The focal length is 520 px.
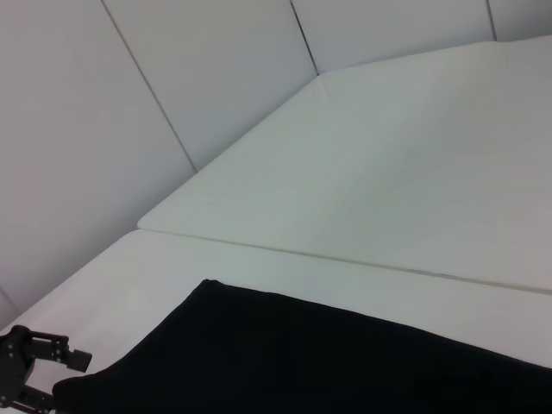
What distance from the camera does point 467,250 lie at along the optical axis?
1.632 feet

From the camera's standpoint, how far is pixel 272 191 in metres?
0.796

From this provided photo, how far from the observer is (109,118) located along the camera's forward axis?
0.925 m

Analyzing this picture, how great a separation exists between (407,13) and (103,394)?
84.0cm

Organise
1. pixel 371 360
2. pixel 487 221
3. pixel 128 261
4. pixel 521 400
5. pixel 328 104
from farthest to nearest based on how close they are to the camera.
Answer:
pixel 328 104
pixel 128 261
pixel 487 221
pixel 371 360
pixel 521 400

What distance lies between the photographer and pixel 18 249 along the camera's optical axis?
85.6cm

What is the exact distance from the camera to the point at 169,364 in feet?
1.732

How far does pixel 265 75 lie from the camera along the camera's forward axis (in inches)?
44.57

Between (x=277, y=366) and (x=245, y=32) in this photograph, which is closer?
(x=277, y=366)

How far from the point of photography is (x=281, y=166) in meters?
0.867

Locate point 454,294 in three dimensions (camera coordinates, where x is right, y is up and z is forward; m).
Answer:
(0.150, -0.075, 0.457)

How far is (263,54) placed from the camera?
112.2cm

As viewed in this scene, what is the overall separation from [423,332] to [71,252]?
680 millimetres

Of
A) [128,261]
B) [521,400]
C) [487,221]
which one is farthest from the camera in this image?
[128,261]

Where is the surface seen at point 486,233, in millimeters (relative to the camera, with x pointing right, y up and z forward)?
(198, -24, 508)

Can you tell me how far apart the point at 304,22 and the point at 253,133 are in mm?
281

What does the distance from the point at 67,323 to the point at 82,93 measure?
15.49 inches

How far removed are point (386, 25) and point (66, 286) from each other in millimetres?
759

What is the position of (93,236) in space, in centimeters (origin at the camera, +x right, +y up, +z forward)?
(-33.3, -5.1, 93.3)

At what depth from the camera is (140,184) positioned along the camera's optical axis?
3.207ft

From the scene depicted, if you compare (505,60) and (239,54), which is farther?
(239,54)

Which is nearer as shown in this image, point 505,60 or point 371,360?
point 371,360

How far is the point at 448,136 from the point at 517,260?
0.286 m
